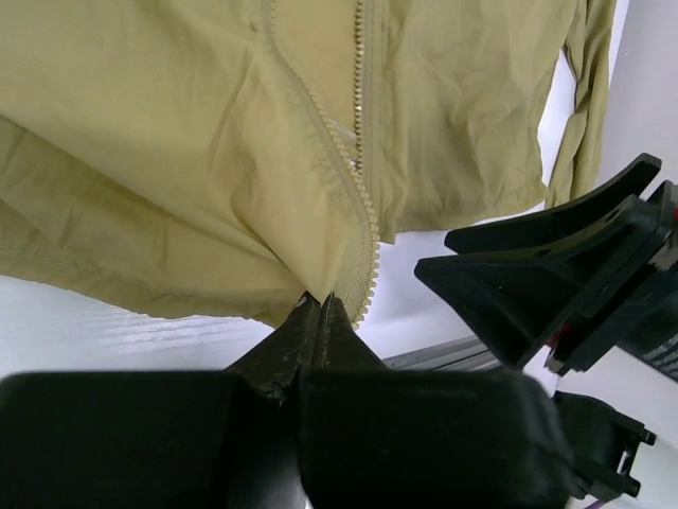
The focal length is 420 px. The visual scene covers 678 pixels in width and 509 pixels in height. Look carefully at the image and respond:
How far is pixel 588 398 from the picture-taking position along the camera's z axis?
401 mm

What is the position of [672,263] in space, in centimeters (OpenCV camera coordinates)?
(12.6, 0.2, 15.6)

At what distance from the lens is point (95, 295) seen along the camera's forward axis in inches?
6.59

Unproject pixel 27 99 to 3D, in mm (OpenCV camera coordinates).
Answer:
(-106, -54, 139)

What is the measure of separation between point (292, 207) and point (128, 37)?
0.309 feet

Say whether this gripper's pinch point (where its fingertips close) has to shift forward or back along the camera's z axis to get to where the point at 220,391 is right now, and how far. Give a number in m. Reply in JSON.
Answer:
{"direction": "back", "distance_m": 0.112}

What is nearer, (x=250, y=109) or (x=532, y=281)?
(x=250, y=109)

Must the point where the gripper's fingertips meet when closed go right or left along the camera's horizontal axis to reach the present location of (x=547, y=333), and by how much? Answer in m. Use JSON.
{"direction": "right", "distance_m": 0.106}

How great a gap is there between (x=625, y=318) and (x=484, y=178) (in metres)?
0.205

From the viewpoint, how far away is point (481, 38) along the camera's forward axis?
29.7 centimetres

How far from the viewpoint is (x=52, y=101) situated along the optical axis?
0.144m

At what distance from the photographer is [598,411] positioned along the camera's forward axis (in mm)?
381

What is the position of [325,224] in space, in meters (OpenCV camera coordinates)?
(-0.005, -0.012, 0.146)

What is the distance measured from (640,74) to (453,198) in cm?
50.1

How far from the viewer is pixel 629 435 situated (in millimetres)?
366

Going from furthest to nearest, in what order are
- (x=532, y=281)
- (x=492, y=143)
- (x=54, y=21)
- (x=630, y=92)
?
(x=630, y=92), (x=492, y=143), (x=532, y=281), (x=54, y=21)

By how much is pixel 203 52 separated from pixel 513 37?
0.873 feet

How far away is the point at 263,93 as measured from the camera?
0.579ft

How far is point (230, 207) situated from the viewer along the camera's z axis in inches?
6.70

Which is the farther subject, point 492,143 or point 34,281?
point 492,143

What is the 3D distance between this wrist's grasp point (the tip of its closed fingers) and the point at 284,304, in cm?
1.6

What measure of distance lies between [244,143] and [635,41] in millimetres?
713

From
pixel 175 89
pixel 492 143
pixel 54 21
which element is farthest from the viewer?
pixel 492 143

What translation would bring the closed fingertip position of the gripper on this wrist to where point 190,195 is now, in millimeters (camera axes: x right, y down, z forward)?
(-55, -42, 21)

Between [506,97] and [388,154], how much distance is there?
0.470 feet

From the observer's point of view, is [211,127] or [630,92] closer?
[211,127]

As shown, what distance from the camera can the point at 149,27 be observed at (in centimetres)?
16.2
